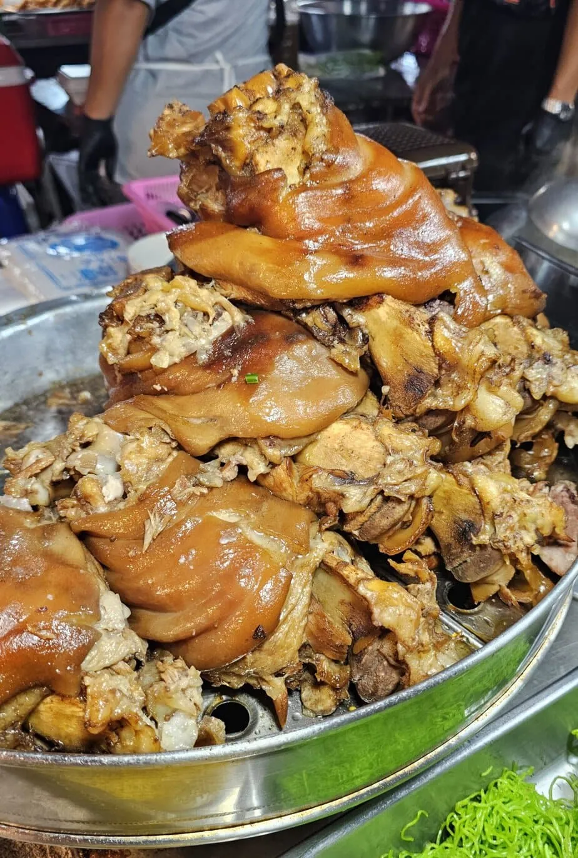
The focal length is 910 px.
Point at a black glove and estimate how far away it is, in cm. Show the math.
Location: (94, 158)
Opposite edges: (91, 205), (99, 119)
Apparent size = √((99 - 91)² + (205 - 119)²) = 86 px
Physical size ≈ 17.0 cm
Depth = focal length · physical size / apparent size = 910 · 17.0 / 86 = 179.9 cm
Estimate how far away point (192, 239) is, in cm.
88.0
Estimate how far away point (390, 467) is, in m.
0.836
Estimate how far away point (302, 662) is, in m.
0.829
